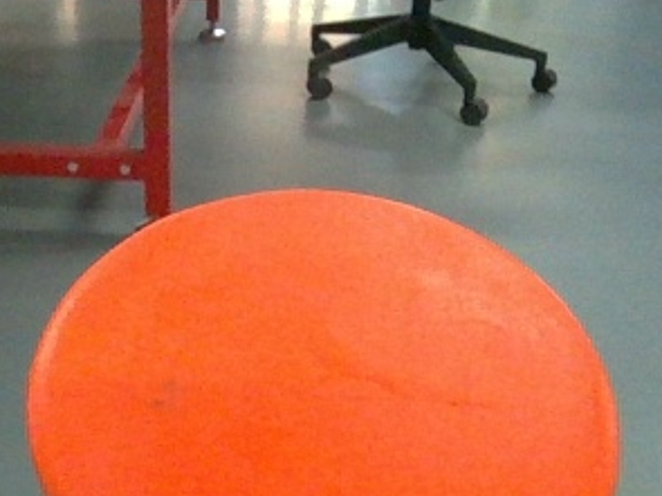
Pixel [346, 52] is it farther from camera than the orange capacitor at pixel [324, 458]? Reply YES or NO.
YES
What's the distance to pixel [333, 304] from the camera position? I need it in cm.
I'd say 7.3 cm.
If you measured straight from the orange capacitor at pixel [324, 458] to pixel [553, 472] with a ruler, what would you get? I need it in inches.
About 0.7 in, straight-line.
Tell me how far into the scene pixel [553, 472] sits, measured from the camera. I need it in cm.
Close to 6.7 cm.
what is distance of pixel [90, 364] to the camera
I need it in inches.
Its depth is about 2.6 in.
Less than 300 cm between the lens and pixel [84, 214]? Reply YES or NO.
YES
